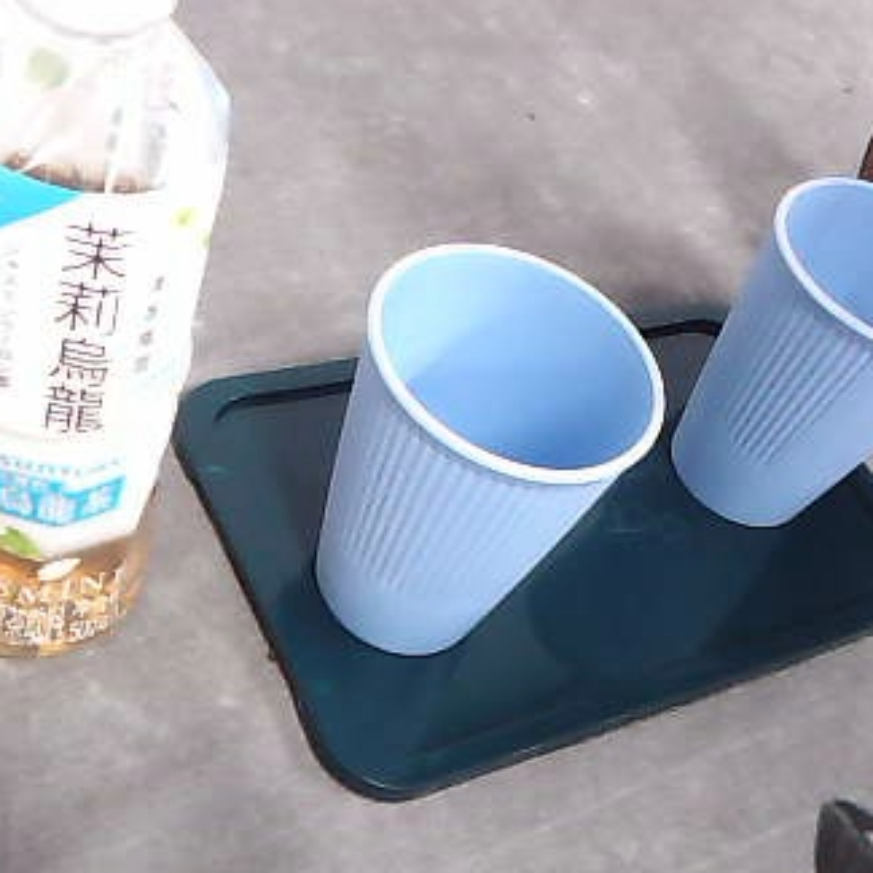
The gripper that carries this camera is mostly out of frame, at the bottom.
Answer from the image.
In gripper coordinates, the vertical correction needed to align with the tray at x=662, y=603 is 0.100 metres down.
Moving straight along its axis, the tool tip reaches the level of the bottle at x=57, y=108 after 0.134 metres.
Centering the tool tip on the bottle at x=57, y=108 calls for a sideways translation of 0.065 metres left.
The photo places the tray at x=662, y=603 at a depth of 0.441 metres.
